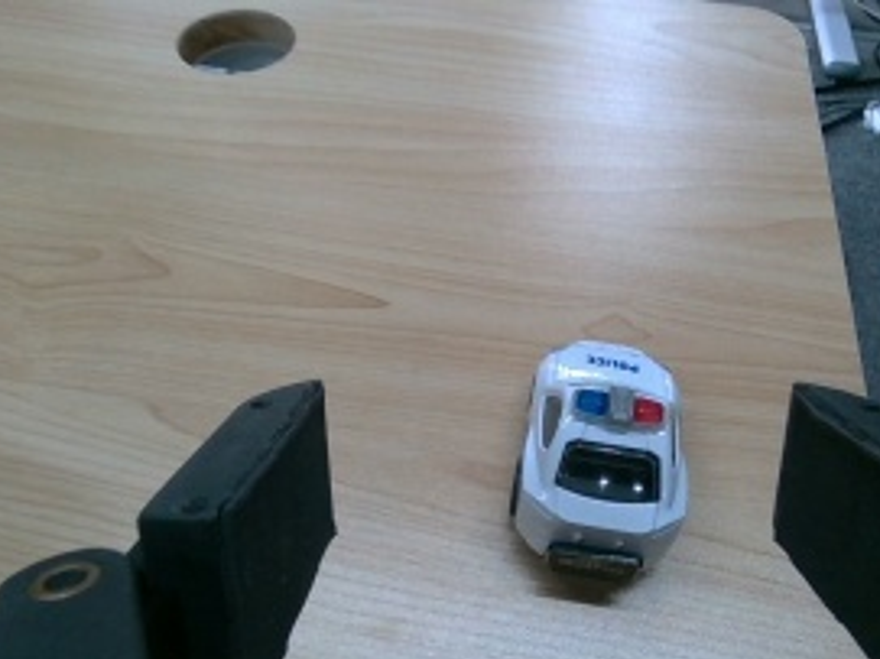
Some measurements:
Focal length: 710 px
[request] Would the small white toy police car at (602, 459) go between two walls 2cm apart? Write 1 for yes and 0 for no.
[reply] 0
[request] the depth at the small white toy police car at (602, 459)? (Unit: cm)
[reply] 16.5cm.
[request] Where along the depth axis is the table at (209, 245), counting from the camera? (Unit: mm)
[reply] 237mm.
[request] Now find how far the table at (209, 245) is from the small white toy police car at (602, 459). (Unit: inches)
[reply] 6.1in.
